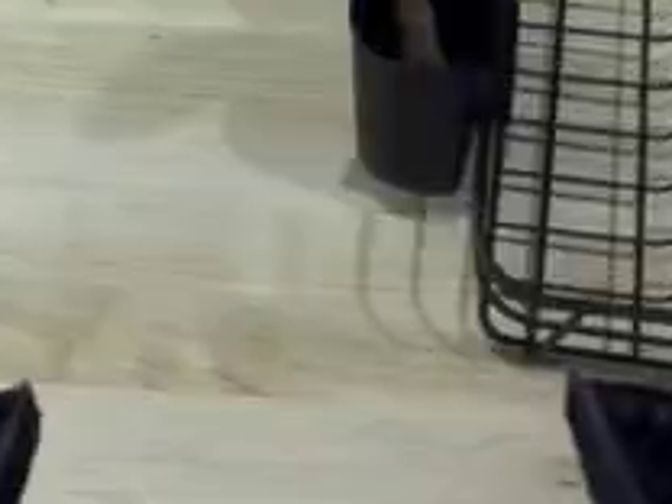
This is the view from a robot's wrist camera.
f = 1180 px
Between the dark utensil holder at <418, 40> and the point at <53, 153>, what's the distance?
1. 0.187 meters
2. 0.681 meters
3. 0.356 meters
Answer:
1
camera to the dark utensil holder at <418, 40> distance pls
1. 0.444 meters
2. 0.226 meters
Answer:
1
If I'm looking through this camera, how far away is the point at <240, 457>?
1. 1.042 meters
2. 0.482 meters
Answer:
2
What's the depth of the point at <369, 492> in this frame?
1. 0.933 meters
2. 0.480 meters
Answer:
2
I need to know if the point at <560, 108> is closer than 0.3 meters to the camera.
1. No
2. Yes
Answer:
1
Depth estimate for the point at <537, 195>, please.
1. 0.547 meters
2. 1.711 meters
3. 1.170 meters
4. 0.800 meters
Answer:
1
